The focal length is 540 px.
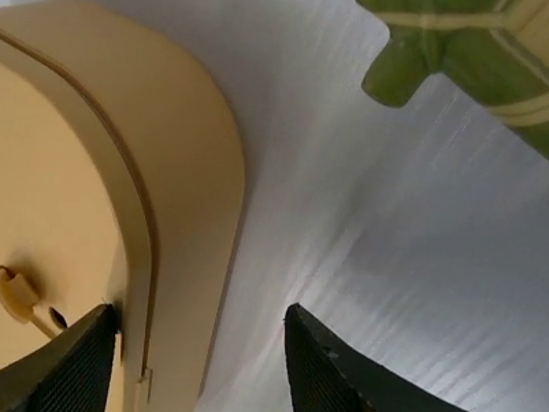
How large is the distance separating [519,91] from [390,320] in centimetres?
7.9

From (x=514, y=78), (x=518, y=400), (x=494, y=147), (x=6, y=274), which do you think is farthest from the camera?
(x=6, y=274)

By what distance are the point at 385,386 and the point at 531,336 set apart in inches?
2.25

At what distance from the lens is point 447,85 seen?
117mm

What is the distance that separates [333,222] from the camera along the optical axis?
0.485 feet

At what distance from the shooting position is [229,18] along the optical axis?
139mm

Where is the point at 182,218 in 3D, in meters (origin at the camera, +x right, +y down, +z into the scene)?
(-0.022, 0.003, 0.128)

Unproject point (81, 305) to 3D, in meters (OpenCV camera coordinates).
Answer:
(-0.056, 0.029, 0.150)

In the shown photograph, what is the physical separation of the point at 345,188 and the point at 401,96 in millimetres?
50

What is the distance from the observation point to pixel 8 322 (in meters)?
0.191

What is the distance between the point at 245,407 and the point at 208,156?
119 mm

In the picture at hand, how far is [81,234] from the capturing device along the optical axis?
0.428 feet

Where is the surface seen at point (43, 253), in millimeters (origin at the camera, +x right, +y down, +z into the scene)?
(-67, 14, 149)

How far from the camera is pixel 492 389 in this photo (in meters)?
0.142

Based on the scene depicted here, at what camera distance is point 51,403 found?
0.081 metres

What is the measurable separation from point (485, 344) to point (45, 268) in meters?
0.122

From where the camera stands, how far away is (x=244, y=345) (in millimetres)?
193

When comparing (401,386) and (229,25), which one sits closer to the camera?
(401,386)

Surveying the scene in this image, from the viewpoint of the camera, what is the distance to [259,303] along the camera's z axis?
0.179 metres

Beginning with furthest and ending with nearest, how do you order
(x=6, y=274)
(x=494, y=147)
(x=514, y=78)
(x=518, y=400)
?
(x=6, y=274)
(x=518, y=400)
(x=494, y=147)
(x=514, y=78)

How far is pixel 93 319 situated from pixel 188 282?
0.031m

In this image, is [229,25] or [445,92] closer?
[445,92]

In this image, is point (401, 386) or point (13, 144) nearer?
point (401, 386)
